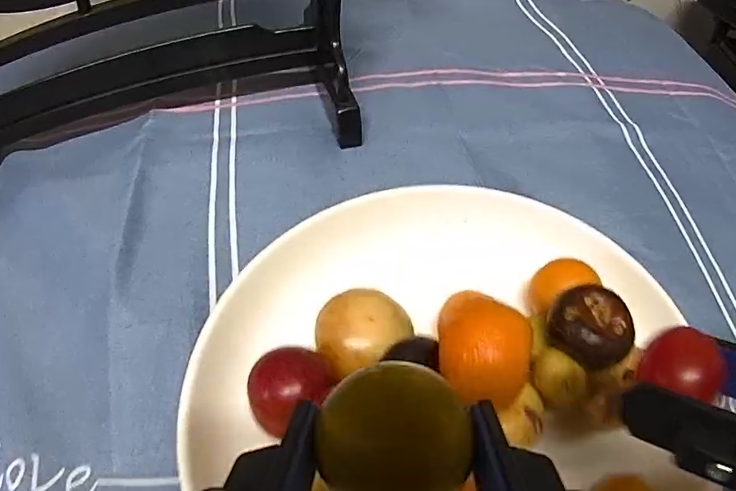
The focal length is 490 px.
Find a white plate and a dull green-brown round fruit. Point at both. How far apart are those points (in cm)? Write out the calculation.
White plate: pixel (232, 338), depth ≈ 21.3 cm
Dull green-brown round fruit: pixel (396, 445), depth ≈ 9.7 cm
Difference in the image plane ≈ 7.4 cm
Depth difference = 21.3 - 9.7 = 11.6 cm
Distance = sqrt(difference in the image plane^2 + depth difference^2) = sqrt(7.4^2 + 11.6^2) = 13.8 cm
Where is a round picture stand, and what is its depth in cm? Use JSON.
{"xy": [137, 50], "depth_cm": 28.9}
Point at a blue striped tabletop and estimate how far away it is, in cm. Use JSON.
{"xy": [72, 257], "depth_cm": 25.6}
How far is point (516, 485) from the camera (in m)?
0.085
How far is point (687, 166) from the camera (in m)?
0.330
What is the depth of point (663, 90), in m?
0.382
